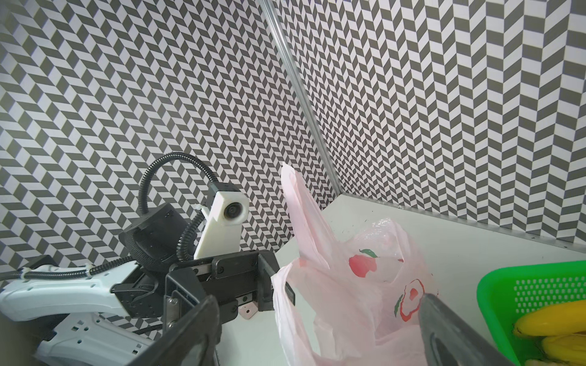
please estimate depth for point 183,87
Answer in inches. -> 24.7 inches
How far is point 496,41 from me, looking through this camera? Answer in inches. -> 14.6 inches
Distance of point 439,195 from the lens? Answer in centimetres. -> 63.4 centimetres
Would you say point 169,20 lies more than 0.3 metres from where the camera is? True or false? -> true
